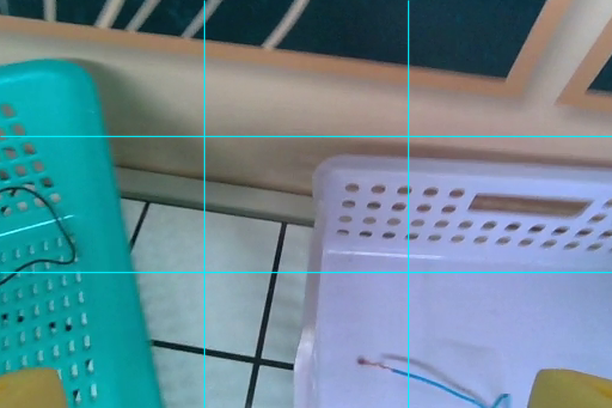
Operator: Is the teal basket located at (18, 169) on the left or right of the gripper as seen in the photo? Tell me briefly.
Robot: For the teal basket located at (18, 169), it's left.
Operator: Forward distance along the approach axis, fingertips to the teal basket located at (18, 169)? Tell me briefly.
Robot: Around 21.2 cm forward.
